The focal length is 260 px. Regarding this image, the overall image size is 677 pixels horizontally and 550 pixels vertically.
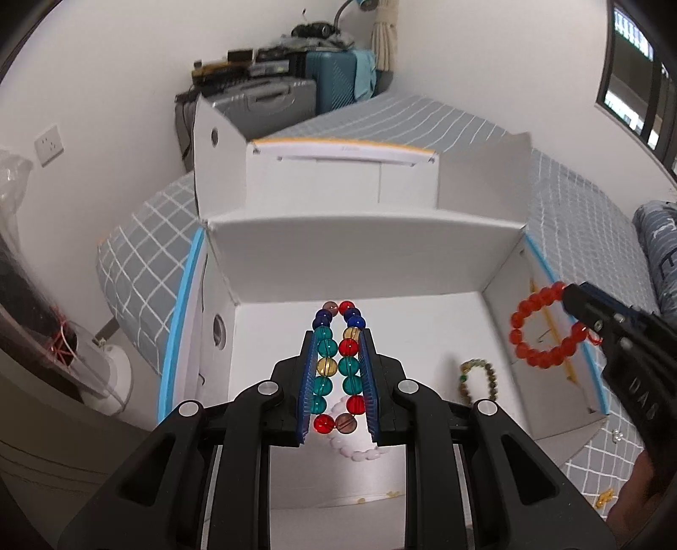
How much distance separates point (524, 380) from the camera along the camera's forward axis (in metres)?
0.231

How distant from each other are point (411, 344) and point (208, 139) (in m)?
0.300

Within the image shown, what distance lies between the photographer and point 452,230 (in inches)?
9.20

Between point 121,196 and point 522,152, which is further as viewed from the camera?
point 121,196

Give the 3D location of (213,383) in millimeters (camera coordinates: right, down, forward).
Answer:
(-103, 88, 188)

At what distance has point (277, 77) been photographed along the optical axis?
679 mm

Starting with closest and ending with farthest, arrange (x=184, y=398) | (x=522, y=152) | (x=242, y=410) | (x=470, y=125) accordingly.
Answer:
(x=242, y=410), (x=184, y=398), (x=522, y=152), (x=470, y=125)

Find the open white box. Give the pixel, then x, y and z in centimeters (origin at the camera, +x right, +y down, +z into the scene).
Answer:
(360, 271), at (2.4, -0.7, 26.5)

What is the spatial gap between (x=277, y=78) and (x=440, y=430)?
0.976m

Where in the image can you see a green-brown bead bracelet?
(478, 379)

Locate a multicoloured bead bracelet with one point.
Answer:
(339, 360)

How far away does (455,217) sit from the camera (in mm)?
227

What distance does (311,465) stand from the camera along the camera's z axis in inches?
7.42

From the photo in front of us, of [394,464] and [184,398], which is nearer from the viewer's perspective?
[184,398]

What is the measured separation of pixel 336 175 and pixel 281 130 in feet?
1.354

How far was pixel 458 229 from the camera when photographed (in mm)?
234

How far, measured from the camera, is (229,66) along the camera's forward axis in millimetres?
572

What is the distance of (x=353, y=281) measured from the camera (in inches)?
10.93

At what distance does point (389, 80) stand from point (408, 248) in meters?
1.248

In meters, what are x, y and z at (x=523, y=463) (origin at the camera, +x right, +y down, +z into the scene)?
(0.050, 0.050, 0.042)
